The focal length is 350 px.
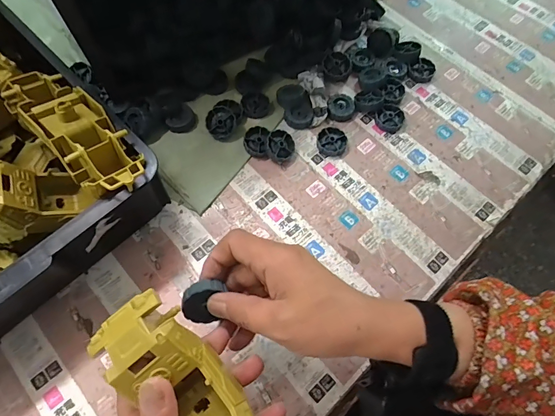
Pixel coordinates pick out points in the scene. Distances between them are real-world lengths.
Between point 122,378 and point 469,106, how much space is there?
1.702 ft

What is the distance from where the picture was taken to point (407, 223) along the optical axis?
1.400 ft

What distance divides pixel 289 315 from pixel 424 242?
247mm

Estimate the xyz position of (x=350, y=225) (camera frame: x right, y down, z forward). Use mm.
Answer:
(88, 21, 426)

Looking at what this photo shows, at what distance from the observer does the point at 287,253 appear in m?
0.256

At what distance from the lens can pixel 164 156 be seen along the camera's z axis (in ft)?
1.468

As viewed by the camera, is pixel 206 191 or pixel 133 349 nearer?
pixel 133 349

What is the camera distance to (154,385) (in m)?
0.218

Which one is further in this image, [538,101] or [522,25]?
[522,25]

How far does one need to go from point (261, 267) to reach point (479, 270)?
3.417ft

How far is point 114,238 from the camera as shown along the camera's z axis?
0.397m

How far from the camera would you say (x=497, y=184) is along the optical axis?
44.5 centimetres

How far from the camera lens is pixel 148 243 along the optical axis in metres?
0.406

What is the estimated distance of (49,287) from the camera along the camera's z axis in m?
0.345

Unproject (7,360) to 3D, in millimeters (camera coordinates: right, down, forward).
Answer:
(-265, 150, 349)

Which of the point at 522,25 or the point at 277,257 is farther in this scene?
the point at 522,25

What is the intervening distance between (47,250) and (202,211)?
6.58 inches

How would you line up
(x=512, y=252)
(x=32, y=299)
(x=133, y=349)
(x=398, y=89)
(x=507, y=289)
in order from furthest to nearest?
(x=512, y=252) → (x=398, y=89) → (x=32, y=299) → (x=507, y=289) → (x=133, y=349)

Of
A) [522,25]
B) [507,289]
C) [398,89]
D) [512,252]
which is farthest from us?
[512,252]

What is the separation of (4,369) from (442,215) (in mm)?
496

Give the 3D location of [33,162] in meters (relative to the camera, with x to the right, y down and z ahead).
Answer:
(-0.257, -0.048, 0.374)

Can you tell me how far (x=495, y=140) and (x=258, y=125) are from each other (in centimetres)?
31.4

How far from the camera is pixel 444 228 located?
0.426m
